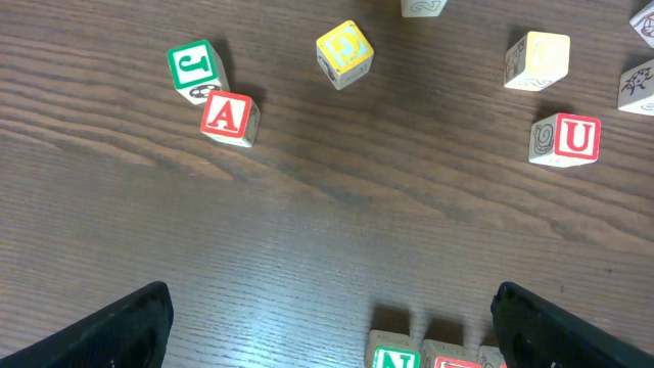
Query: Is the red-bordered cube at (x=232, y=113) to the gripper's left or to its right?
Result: The answer is left.
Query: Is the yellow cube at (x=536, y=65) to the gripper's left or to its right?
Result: The answer is right.
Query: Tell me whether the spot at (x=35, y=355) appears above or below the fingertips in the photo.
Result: In the photo, the spot at (x=35, y=355) is below the fingertips.
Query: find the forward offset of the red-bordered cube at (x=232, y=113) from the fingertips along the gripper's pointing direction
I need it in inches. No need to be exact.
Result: Estimated 6 in.
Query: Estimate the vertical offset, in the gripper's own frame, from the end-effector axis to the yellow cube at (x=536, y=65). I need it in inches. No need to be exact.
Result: It's 2 in up.
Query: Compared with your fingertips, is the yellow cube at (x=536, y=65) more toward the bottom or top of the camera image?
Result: The yellow cube at (x=536, y=65) is nearer the top of the camera image than the fingertips.
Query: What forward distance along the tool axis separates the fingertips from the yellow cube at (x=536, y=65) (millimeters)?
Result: 169 mm.
